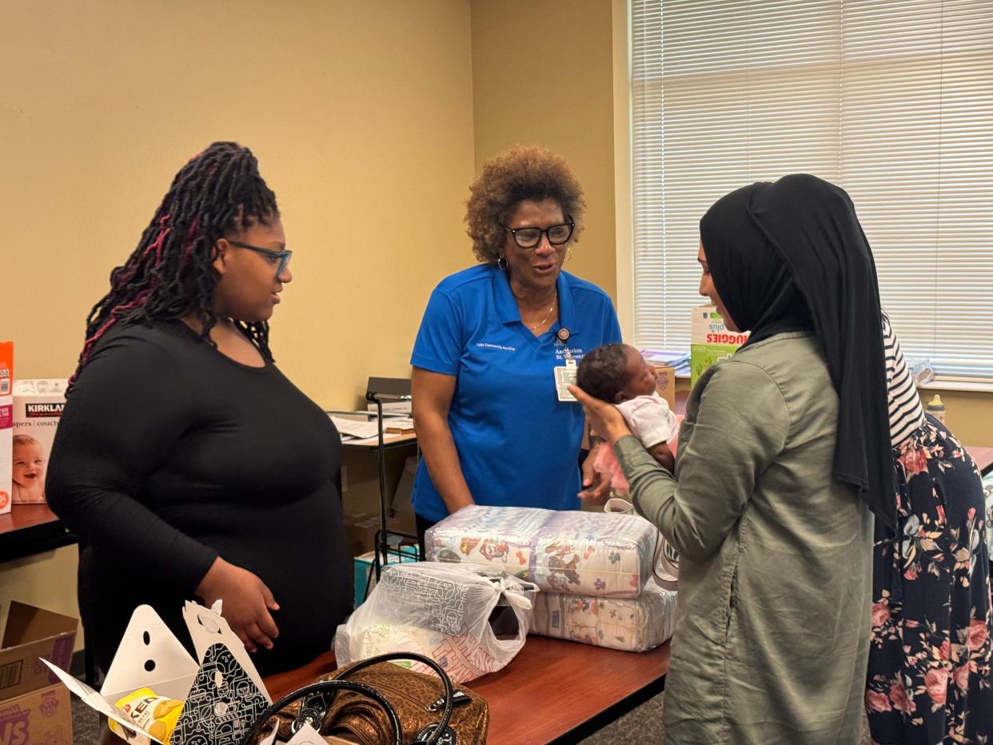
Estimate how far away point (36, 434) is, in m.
2.85
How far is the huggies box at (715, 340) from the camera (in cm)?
311.7
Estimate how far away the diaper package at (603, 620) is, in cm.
169.9
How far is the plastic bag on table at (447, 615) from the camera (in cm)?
157.5
